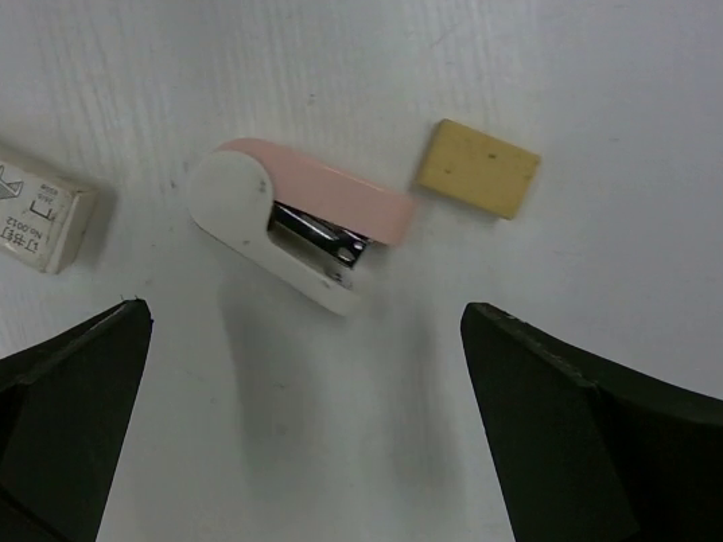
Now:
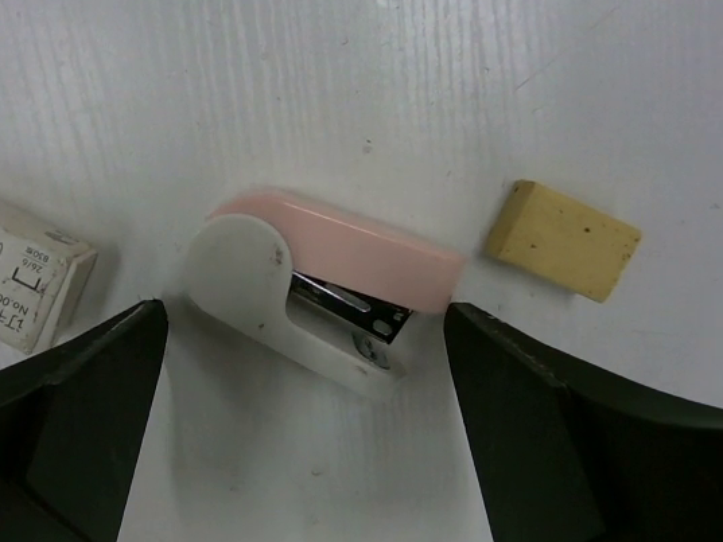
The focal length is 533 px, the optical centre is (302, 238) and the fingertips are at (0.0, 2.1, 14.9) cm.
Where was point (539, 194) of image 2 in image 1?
[450, 128]
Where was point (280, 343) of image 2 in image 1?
[261, 257]
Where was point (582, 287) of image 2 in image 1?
[492, 205]
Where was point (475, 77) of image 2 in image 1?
[398, 39]
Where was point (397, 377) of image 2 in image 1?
[357, 294]
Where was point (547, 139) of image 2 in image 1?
[459, 86]
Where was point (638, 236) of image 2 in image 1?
[538, 159]
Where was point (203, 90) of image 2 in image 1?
[180, 63]
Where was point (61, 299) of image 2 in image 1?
[67, 226]
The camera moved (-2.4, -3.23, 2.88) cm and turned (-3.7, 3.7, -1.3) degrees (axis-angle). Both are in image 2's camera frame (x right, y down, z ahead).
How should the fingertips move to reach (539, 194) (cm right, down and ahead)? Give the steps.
Same point in image 1: (450, 128)
Lens distortion: small
Without the rotation = (450, 128) rotated by (3.7, -3.7, 1.3) degrees = (418, 97)
Disparity in x = 418 − 539 = -121 px
Pixels from centre = 418 − 302 = 116 px
Depth = (focal length × move right − pixels from centre × move ahead) ÷ disparity = (533 × (-2.4) − 116 × 2.88) ÷ (-121) = (-1279.2 − 334.08) ÷ (-121) = -1613.28 ÷ (-121) = 13.3 cm
Right of the camera = (x − centre x) × depth ÷ focal length = (539 − 302) × 13.3 ÷ 533 = 5.9 cm
Down from the camera = (y − centre y) × depth ÷ focal length = (194 − 238) × 13.3 ÷ 533 = -1.1 cm
From the fingertips = (right, down, depth) − fingertips = (5.9, -1.1, 13.3) − (0.0, 2.1, 14.9) = (5.9, -3.2, -1.6) cm
If I closed now, would that point be between the fingertips? no
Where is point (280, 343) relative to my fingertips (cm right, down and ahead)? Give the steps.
Same point in image 1: (261, 257)
Lens distortion: small
Without the rotation = (261, 257) rotated by (3.7, -3.7, 1.3) degrees = (226, 221)
Disparity in y = 221 − 343 = -122 px
Pixels from centre = 221 − 238 = -17 px
Depth = (focal length × move down − pixels from centre × move ahead) ÷ disparity = (533 × (-3.23) − (-17) × 2.88) ÷ (-122) = (-1721.59 − (-48.96)) ÷ (-122) = -1672.63 ÷ (-122) = 13.7 cm
Right of the camera = (x − centre x) × depth ÷ focal length = (280 − 302) × 13.7 ÷ 533 = -0.6 cm
Down from the camera = (y − centre y) × depth ÷ focal length = (343 − 238) × 13.7 ÷ 533 = 2.7 cm
From the fingertips = (right, down, depth) − fingertips = (-0.6, 2.7, 13.7) − (0.0, 2.1, 14.9) = (-0.6, 0.6, -1.2) cm
If I closed now, would that point be between the fingertips? yes
